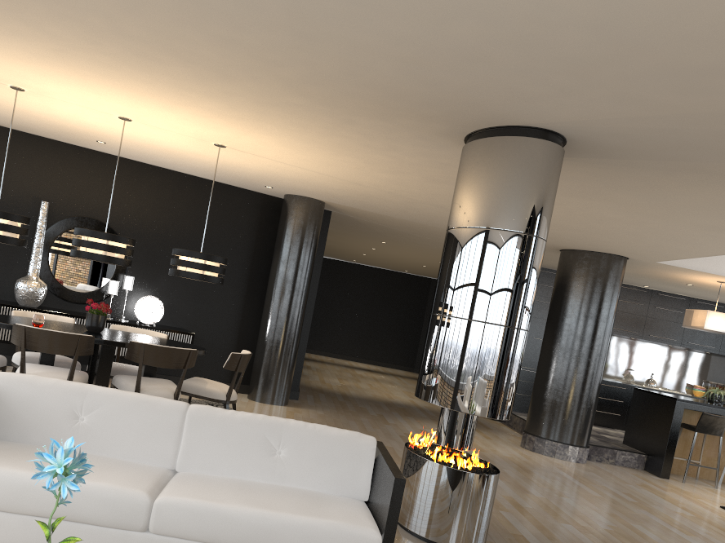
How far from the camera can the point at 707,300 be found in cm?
1270

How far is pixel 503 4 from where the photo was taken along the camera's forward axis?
121 inches

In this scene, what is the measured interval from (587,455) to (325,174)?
508 cm

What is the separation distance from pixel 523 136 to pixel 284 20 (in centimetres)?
175

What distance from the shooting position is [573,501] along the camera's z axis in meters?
6.74

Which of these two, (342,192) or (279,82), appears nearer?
(279,82)

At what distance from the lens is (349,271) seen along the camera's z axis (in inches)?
801

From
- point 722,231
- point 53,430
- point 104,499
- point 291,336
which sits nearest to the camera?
point 104,499

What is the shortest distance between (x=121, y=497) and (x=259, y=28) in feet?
7.95

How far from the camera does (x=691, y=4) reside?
9.14 feet

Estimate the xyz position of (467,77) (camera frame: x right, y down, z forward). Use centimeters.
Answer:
(56, -103, 397)

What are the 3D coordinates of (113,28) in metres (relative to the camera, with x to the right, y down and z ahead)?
(-1.42, -1.38, 4.26)

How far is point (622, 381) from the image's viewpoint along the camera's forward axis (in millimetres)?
13195

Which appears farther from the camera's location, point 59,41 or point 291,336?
point 291,336

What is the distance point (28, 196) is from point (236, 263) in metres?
2.63

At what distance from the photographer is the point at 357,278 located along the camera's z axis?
20.4m

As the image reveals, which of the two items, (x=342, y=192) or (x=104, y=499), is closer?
(x=104, y=499)

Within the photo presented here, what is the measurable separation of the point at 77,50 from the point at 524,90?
113 inches

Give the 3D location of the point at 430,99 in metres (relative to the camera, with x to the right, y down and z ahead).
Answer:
(0.41, -1.03, 4.46)

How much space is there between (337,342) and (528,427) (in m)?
11.0

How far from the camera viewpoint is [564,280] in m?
9.65

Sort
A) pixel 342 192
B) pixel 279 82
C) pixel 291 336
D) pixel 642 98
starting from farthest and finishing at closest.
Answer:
pixel 291 336, pixel 342 192, pixel 279 82, pixel 642 98

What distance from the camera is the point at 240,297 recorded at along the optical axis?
9.74 metres
